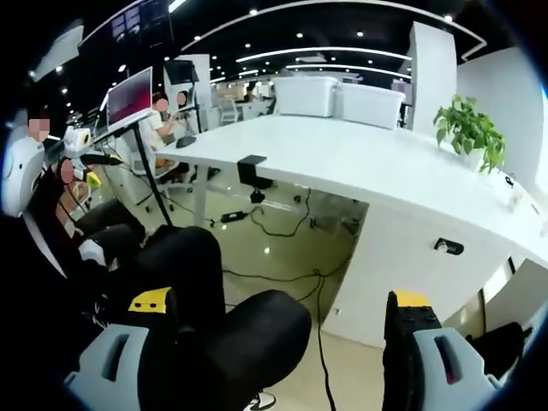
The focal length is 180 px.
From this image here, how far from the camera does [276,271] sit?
1.003m

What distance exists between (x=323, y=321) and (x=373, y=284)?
0.510m

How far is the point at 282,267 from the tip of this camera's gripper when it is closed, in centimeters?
94.9

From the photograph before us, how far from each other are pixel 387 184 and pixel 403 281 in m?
0.232

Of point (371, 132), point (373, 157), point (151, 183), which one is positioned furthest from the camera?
point (151, 183)

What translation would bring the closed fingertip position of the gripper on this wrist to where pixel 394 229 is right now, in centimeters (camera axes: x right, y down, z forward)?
(19.6, -1.2, 15.8)

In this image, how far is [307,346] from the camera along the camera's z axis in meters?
0.629

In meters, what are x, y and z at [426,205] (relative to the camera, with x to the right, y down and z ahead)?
(0.246, 0.000, 0.234)

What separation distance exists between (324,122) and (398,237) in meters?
0.784

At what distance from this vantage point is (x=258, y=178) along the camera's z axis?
39.1 cm

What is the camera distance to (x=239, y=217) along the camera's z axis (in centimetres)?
141.3

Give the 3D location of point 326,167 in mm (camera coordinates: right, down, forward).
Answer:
(93, -80, 359)

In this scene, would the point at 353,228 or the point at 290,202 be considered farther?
the point at 290,202

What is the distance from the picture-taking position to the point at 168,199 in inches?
61.24

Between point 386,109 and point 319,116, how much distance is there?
17.65 inches

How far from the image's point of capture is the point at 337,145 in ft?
1.661

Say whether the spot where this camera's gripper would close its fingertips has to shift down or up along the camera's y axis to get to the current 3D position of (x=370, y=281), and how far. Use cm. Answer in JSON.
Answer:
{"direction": "down", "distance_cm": 12.7}

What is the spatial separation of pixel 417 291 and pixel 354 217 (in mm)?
1092

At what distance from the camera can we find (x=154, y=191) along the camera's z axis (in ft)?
3.065

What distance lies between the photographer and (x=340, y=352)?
1.904ft

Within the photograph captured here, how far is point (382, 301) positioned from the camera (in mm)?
388

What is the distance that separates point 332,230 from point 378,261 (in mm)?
939

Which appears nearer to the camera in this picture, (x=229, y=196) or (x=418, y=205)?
(x=418, y=205)

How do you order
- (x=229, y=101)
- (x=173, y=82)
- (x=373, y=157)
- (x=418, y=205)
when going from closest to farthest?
(x=418, y=205), (x=373, y=157), (x=173, y=82), (x=229, y=101)

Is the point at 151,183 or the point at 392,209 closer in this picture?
the point at 392,209

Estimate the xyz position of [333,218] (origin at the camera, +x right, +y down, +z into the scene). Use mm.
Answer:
(408, 99, 1378)

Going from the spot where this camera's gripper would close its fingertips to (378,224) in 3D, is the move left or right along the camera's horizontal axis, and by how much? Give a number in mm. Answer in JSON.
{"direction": "right", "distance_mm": 166}
